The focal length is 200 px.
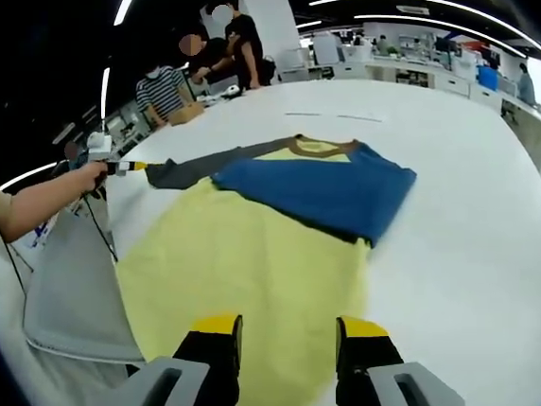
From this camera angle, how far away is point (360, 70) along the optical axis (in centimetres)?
172.9

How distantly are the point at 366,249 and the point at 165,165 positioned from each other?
52.9 cm

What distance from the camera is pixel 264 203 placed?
266 mm

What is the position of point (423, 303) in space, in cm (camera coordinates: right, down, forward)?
(12.8, 8.1, 11.5)

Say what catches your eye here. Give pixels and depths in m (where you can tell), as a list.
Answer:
- light grey sheet (67, 293)
- yellow shirt (247, 264): 0.203 m
- dark grey sleeve (200, 167): 0.434 m
- white table (464, 226)

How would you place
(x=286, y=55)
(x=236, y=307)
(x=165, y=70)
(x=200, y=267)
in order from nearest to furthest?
(x=236, y=307)
(x=200, y=267)
(x=165, y=70)
(x=286, y=55)

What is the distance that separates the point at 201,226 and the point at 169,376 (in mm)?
242

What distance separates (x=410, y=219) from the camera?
18.2cm

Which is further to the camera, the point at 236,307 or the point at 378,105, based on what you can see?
the point at 378,105

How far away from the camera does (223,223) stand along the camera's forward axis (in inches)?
10.36

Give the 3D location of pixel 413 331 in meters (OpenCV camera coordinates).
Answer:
(0.112, 0.099, 0.102)

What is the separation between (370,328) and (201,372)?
3.04 inches

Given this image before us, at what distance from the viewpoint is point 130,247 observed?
1.000ft

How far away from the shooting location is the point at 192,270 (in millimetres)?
219

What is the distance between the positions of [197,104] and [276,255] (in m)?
1.245

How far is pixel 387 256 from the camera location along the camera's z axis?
0.529 feet

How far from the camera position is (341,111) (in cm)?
47.4

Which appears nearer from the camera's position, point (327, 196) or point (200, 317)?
point (200, 317)
